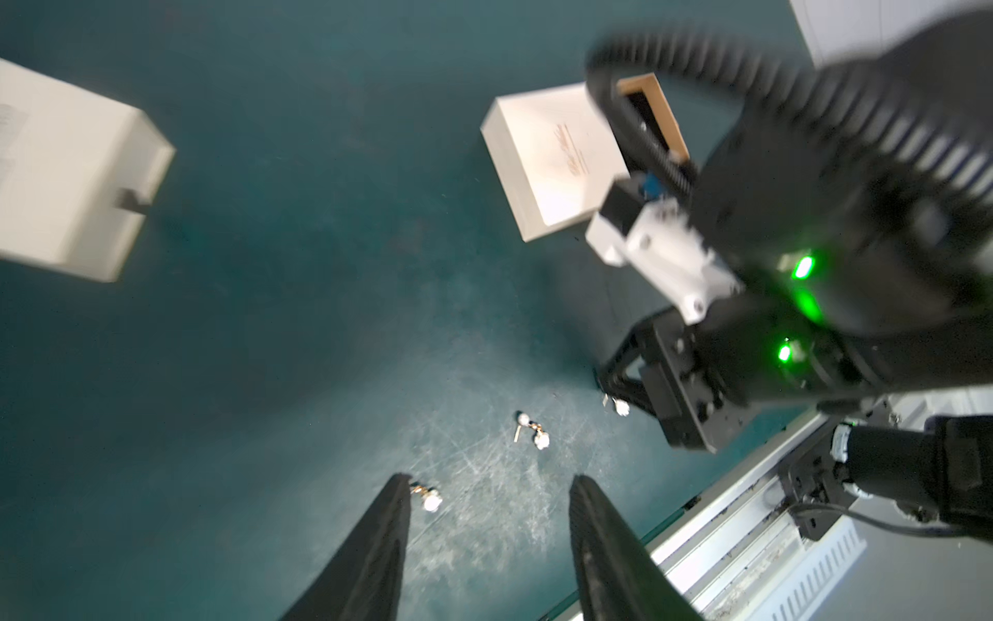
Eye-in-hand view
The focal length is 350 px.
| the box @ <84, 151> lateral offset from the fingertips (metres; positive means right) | -0.19 |
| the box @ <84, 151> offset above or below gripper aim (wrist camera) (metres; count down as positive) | -0.07 |
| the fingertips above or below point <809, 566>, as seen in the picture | above |
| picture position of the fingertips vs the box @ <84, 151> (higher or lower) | lower |
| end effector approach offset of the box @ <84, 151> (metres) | 0.11 |
